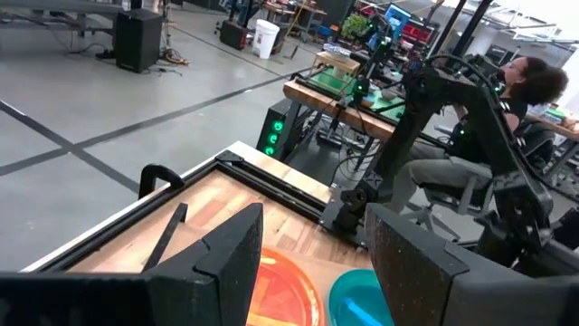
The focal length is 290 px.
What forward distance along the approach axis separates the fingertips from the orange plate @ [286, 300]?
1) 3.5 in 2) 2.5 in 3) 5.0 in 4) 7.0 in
4
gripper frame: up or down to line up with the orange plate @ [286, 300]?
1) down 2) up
1
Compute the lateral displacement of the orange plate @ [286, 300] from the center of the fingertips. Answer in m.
0.017 m left.
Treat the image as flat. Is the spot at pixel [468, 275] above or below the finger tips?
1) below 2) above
1
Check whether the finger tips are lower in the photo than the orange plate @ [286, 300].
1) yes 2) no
2
